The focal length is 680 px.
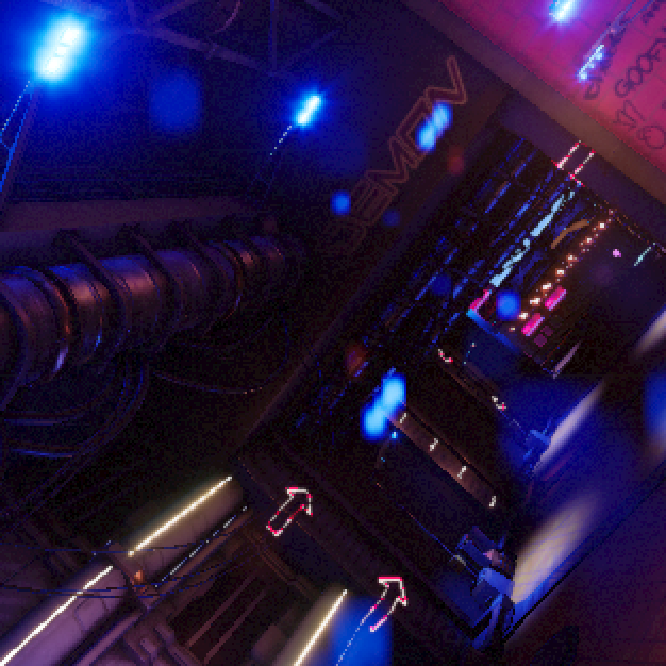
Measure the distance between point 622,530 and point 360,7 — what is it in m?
15.3

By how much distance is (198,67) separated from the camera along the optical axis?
19556mm

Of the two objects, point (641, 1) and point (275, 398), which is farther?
point (275, 398)

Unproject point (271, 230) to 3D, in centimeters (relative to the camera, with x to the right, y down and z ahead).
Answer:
(-151, -275, 1768)

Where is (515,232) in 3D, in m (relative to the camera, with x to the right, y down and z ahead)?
(6.12, -3.40, 21.74)

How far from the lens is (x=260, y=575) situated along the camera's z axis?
824 inches

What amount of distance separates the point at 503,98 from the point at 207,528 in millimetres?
13850

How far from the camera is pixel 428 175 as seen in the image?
16837 millimetres

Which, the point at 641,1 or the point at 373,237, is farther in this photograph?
the point at 373,237

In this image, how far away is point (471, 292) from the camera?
30730 mm

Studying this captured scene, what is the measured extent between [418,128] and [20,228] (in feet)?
32.0

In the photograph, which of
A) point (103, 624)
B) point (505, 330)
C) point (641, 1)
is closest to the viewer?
point (641, 1)

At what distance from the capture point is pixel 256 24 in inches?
579

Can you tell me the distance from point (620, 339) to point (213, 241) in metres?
29.0

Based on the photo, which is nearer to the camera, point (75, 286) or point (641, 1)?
point (75, 286)

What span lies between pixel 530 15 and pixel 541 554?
16.7 meters

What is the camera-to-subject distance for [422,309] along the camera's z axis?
74.2 feet

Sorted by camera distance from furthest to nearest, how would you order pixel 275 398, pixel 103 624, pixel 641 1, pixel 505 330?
pixel 505 330, pixel 275 398, pixel 103 624, pixel 641 1

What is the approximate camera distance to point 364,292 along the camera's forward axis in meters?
19.8

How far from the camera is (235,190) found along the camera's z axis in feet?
64.4

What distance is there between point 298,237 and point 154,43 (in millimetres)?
6212

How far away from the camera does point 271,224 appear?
58.4ft

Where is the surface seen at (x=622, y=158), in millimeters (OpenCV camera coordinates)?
(6053, -3670, 13233)
